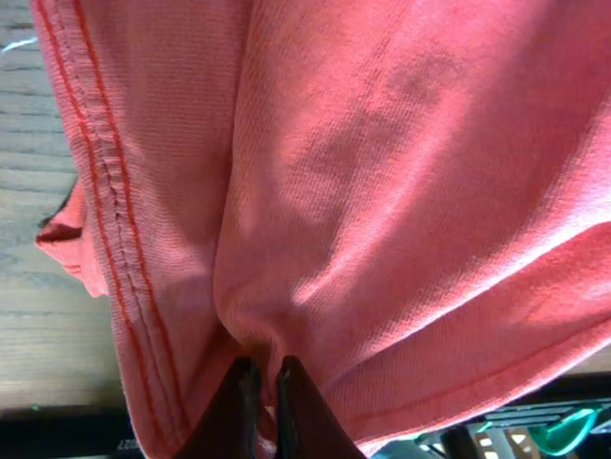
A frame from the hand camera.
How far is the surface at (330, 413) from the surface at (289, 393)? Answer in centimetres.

~0.9 cm.

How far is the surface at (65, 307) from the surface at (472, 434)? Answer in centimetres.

~34.4 cm.

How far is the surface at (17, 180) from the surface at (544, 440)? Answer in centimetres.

~47.2 cm.

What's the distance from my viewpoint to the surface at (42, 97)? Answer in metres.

~0.117 m.

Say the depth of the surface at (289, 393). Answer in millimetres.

~73 mm.

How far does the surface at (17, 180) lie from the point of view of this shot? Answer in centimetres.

~13.6 cm.

